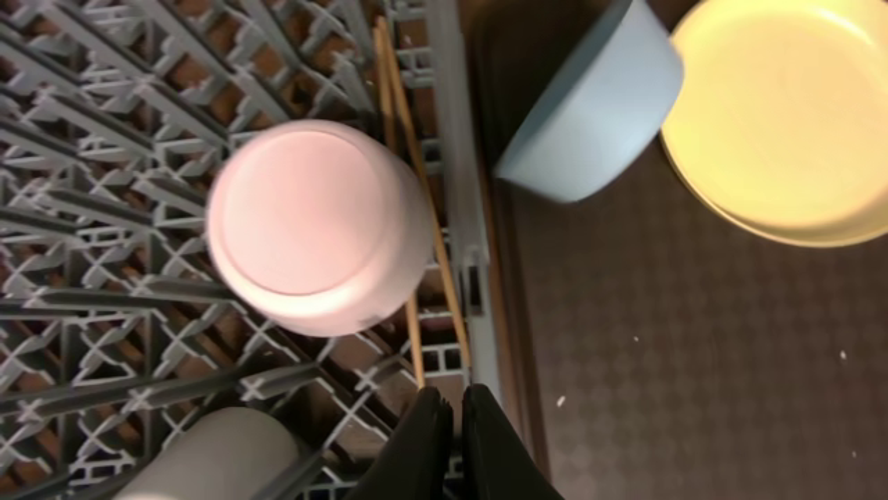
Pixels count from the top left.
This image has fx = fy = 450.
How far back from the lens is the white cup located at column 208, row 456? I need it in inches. Approximately 8.7 in.
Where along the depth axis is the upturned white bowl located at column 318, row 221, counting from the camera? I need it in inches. 8.1 in or so.
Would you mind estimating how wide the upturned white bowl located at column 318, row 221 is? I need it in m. Roughly 0.108 m.
